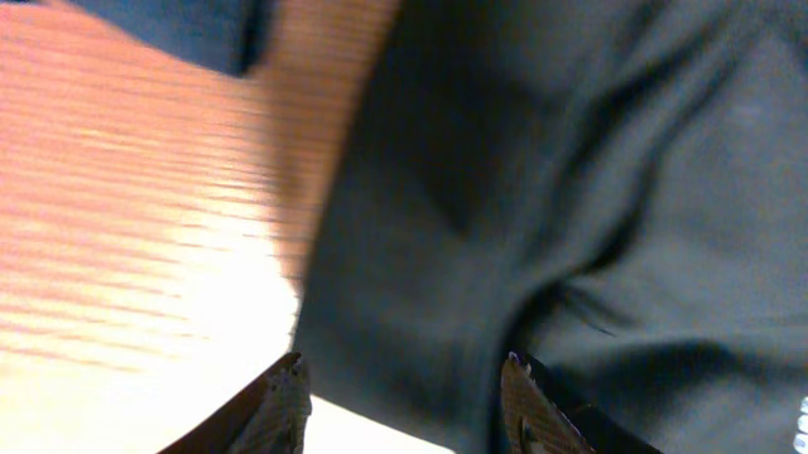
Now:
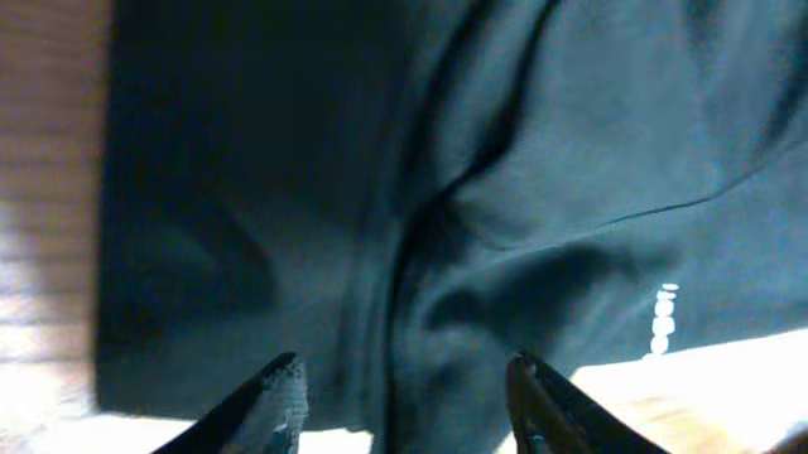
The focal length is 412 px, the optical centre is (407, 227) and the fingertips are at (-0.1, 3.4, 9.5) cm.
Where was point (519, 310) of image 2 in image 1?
[618, 387]
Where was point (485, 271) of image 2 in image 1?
[588, 347]
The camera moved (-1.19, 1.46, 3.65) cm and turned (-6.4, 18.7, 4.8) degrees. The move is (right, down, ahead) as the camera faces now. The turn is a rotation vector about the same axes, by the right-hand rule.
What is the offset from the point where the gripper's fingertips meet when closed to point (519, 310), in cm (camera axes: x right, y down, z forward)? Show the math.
In image 1: (618, 387)
Lens distortion: small
Without the rotation = (618, 387) rotated by (6.4, -18.7, -4.8) degrees = (473, 312)
Disparity in x = 473 - 519 = -46 px
Pixels from centre = 473 - 407 = 66 px
Depth = (focal length × move right - pixels from centre × move ahead) / disparity = (412 × (-1.19) - 66 × 3.65) / (-46) = (-490.28 - 240.9) / (-46) = -731.18 / (-46) = 15.9 cm
Right of the camera = (x - centre x) × depth / focal length = (519 - 407) × 15.9 / 412 = 4.3 cm
Down from the camera = (y - centre y) × depth / focal length = (310 - 227) × 15.9 / 412 = 3.2 cm
Offset = (right, down, depth) - fingertips = (4.3, 3.2, 15.9) - (-0.1, 3.4, 9.5) = (4.4, -0.2, 6.4) cm
Between the fingers? no
